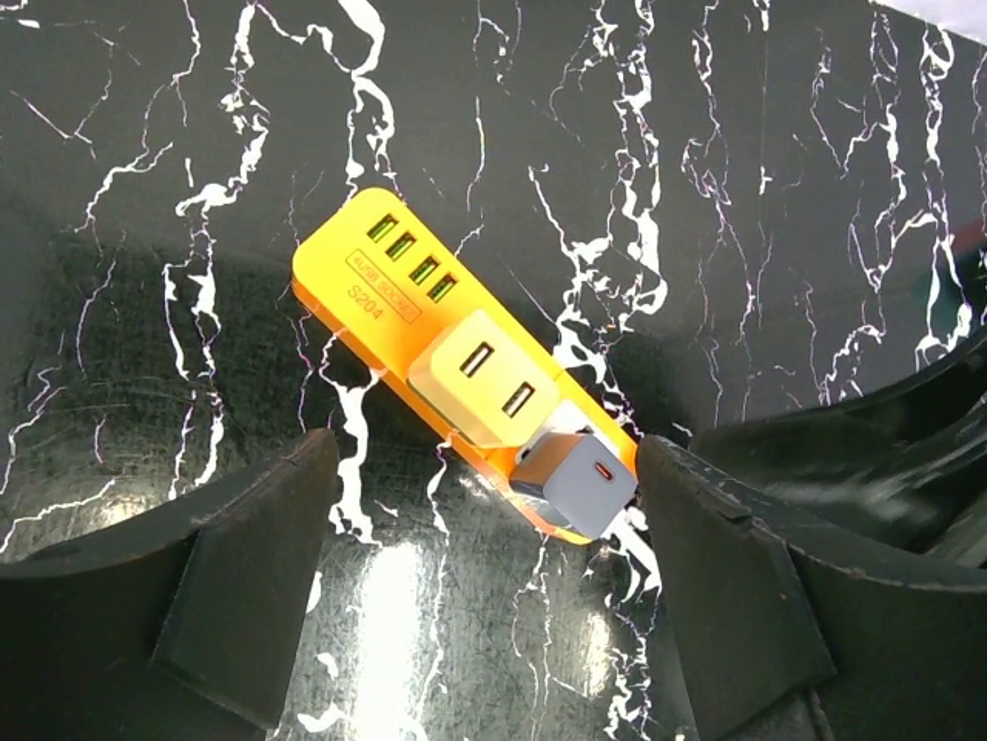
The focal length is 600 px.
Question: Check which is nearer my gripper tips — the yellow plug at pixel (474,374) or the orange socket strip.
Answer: the yellow plug

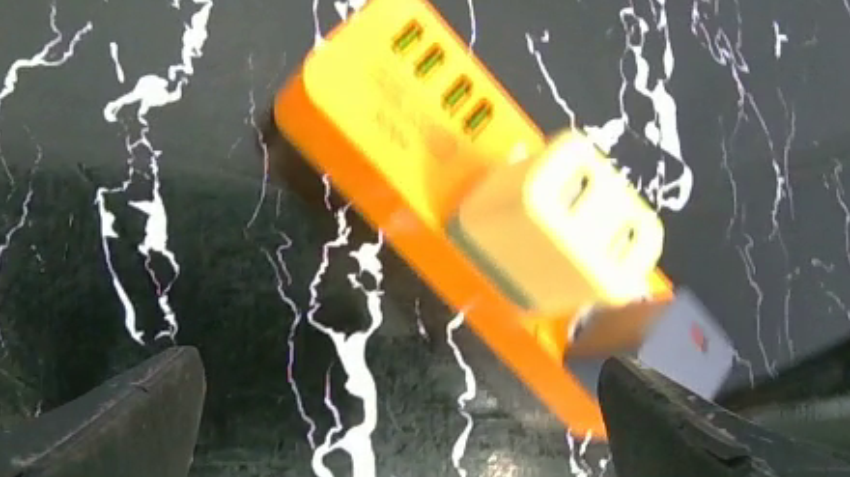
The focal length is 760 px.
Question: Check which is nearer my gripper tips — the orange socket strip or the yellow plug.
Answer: the yellow plug

